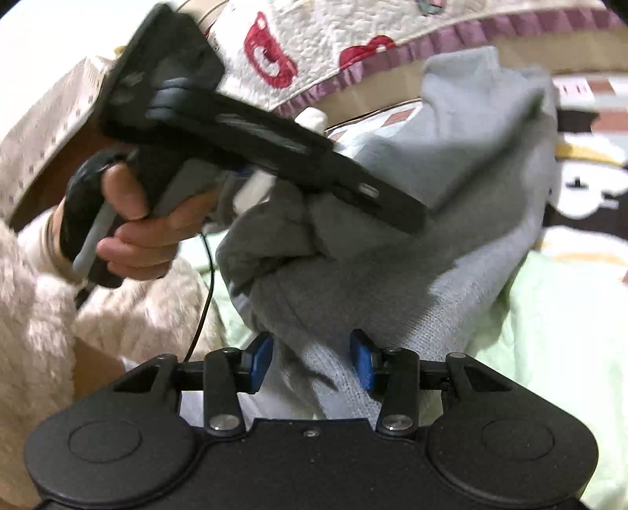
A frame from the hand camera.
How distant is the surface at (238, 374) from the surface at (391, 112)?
664 millimetres.
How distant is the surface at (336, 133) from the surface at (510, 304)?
686 millimetres.
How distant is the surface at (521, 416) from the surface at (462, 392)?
18 millimetres.
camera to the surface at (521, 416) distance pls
50 millimetres.
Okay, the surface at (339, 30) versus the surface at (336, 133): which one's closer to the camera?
The surface at (339, 30).
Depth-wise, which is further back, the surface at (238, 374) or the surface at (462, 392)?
The surface at (238, 374).
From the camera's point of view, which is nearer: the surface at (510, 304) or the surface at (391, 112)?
The surface at (510, 304).
